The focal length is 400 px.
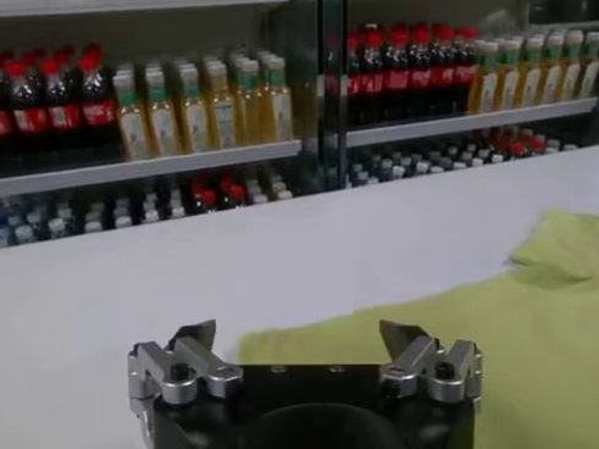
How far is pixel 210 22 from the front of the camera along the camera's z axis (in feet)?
3.758

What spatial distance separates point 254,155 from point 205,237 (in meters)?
0.589

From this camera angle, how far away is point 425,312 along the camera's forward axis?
1.099ft

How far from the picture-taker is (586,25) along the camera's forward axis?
4.335 feet

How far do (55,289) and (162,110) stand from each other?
645mm

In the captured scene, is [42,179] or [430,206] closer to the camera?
[430,206]

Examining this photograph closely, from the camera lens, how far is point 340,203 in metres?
0.522

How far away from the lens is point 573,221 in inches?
18.19

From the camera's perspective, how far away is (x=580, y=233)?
0.438 metres

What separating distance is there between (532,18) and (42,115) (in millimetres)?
1626

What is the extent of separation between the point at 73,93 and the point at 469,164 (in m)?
1.132

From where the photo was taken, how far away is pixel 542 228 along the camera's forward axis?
1.465 feet

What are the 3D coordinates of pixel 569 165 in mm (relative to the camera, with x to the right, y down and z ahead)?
(405, -89, 629)

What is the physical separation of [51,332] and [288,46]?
0.902m

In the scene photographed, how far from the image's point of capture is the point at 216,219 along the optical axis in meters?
0.488

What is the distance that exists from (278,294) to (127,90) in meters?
0.735

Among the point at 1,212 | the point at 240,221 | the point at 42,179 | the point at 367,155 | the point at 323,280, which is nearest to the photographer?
the point at 323,280

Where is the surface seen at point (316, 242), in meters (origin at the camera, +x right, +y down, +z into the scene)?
(0.018, 0.019, 0.438)

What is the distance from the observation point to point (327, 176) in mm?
1014

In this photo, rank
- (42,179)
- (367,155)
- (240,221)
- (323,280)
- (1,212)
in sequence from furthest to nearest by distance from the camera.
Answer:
1. (367,155)
2. (1,212)
3. (42,179)
4. (240,221)
5. (323,280)

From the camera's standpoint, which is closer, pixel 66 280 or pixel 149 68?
pixel 66 280

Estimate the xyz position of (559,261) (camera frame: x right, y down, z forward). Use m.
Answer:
(0.242, 0.035, 0.389)

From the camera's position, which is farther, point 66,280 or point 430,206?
point 430,206
